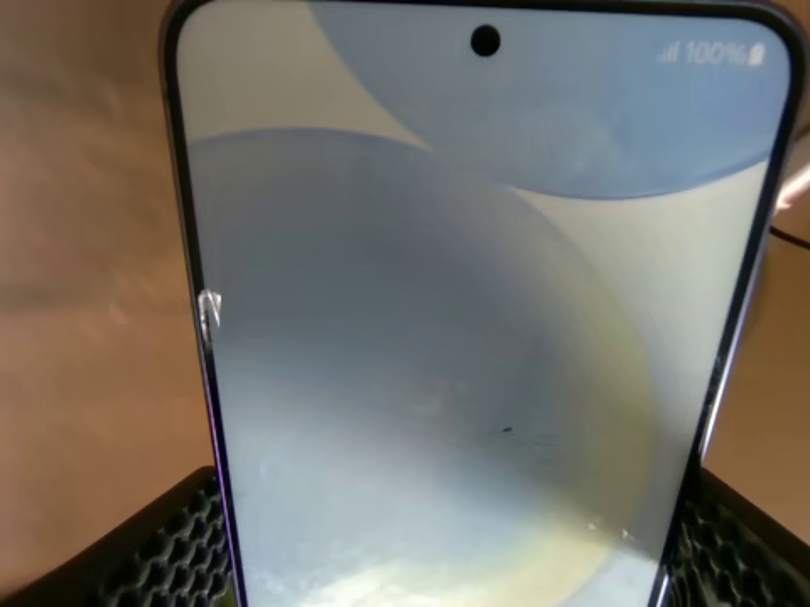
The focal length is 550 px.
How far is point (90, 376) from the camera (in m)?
0.211
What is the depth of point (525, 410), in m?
0.081
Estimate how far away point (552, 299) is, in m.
0.074
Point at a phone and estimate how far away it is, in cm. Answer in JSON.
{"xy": [480, 171], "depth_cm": 6.9}
